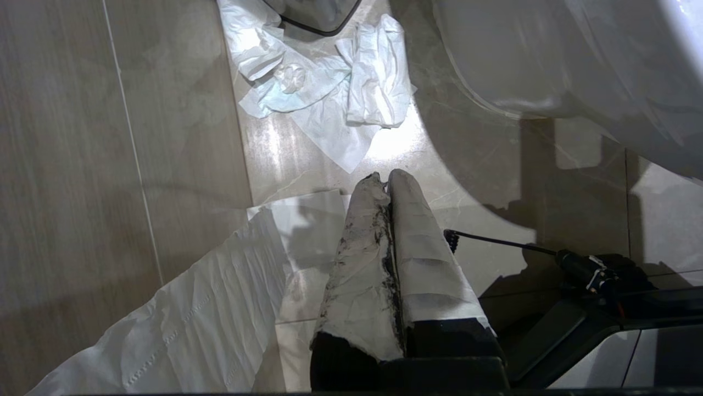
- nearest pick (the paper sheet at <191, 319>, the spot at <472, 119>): the paper sheet at <191, 319>
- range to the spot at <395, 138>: 60.7 centimetres
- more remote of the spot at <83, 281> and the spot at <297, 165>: the spot at <297, 165>
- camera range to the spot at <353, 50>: 57.0 centimetres
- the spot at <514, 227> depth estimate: 62.3 centimetres
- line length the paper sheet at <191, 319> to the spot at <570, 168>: 62.5 centimetres
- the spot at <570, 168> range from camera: 60.5 centimetres
